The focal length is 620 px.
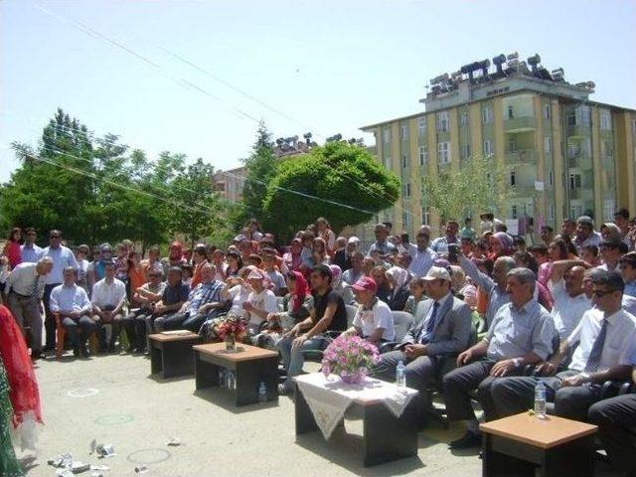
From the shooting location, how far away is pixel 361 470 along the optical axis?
5137mm

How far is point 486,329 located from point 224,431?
313 cm

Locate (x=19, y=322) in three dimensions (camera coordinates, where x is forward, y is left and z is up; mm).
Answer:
(10375, 5029, -1414)

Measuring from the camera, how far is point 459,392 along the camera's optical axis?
5.57 metres

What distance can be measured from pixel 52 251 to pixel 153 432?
7008 millimetres

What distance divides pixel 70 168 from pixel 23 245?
16.5m

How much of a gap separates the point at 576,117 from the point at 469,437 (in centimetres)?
4501

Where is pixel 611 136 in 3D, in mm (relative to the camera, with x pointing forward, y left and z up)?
(48594, -23165, 8035)

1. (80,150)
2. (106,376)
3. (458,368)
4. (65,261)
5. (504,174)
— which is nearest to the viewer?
(458,368)

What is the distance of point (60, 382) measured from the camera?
28.9 feet

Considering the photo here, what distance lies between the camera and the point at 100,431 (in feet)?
21.1

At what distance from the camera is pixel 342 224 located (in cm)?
3319

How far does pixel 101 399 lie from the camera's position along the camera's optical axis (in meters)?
7.76

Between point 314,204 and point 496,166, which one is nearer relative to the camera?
point 314,204

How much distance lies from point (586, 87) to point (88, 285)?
48.5 m

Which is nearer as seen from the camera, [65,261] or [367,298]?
[367,298]

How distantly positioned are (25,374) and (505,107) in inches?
1708

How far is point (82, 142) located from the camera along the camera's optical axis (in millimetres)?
34750

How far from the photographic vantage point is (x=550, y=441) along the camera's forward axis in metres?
3.98

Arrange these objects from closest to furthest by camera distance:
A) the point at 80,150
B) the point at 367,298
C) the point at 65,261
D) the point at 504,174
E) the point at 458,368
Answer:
the point at 458,368
the point at 367,298
the point at 65,261
the point at 80,150
the point at 504,174

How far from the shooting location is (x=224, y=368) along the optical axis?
26.5ft

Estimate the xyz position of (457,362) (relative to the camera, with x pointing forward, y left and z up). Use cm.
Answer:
(594, -135, -119)

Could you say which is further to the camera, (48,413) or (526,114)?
(526,114)
